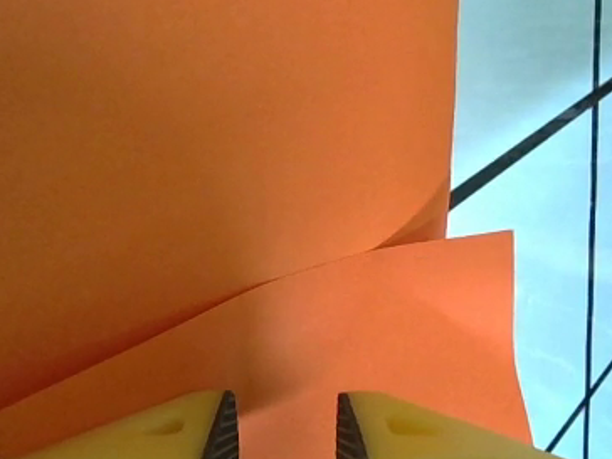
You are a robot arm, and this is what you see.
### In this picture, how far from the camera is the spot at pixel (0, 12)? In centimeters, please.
The spot at pixel (0, 12) sits about 6.2 cm away.

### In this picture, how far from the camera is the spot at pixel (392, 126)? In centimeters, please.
The spot at pixel (392, 126) sits about 11.2 cm away.

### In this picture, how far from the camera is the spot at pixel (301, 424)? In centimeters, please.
The spot at pixel (301, 424) sits about 10.9 cm away.

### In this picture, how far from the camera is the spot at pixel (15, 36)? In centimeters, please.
The spot at pixel (15, 36) sits about 6.4 cm away.

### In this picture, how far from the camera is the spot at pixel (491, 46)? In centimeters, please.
The spot at pixel (491, 46) sits about 13.1 cm away.

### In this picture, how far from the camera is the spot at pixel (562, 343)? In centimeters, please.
The spot at pixel (562, 343) sits about 19.4 cm away.

